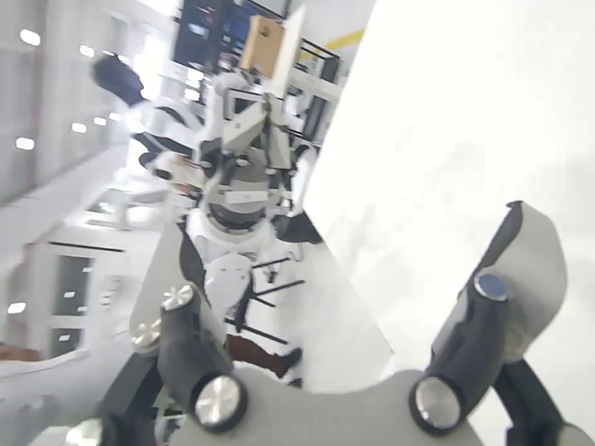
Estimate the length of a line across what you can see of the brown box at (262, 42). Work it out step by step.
Real size ≈ 29.3 cm
Endpoints: (256, 69), (268, 19)
Apparent size = √((268 − 256)² + (69 − 19)²) = 51 px
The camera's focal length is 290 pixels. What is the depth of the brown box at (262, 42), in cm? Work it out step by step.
Distance from the camera = focal length × real size / apparent size = 290 × 29.3 / 51 = 166.6 cm
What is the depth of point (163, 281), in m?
0.09
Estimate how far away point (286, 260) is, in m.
2.78
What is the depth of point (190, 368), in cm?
6.6
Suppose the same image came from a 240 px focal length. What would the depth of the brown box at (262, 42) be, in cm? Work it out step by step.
Distance from the camera = focal length × real size / apparent size = 240 × 29.3 / 51 = 137.9 cm
